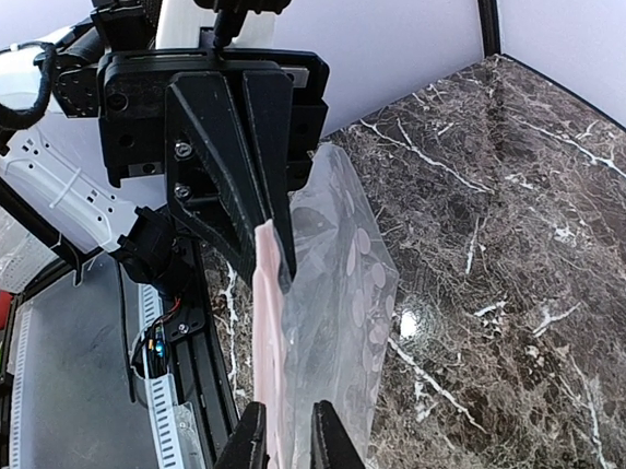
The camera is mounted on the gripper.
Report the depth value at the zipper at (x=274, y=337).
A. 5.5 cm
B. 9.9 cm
B
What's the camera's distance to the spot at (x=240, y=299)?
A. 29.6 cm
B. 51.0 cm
B
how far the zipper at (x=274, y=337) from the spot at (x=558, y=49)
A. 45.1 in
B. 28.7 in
B
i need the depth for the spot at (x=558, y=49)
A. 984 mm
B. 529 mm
B
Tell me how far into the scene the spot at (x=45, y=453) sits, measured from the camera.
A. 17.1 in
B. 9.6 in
A
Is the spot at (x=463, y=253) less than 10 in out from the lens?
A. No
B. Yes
A
